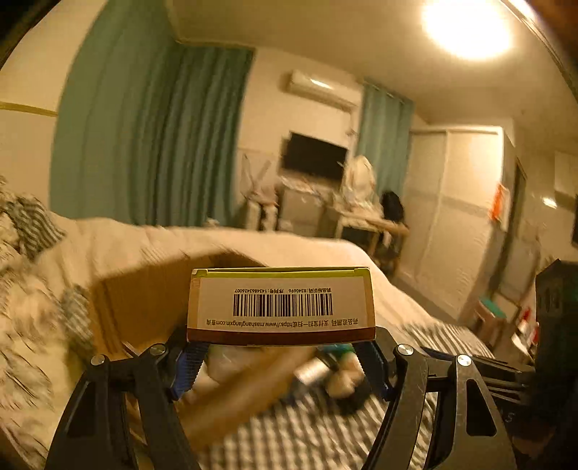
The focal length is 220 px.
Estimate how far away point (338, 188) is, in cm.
245.0
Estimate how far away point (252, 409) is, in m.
0.193
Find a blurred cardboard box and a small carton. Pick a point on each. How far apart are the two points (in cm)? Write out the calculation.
Blurred cardboard box: pixel (152, 300), depth ≈ 30.0 cm
Small carton: pixel (281, 306), depth ≈ 8.6 cm
Offset across the image ≈ 21.0 cm
Depth offset = 30.0 - 8.6 = 21.4 cm
Total distance = √(offset across the image² + depth offset²) = √(21.0² + 21.4²) = 30.0 cm
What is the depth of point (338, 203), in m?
2.324
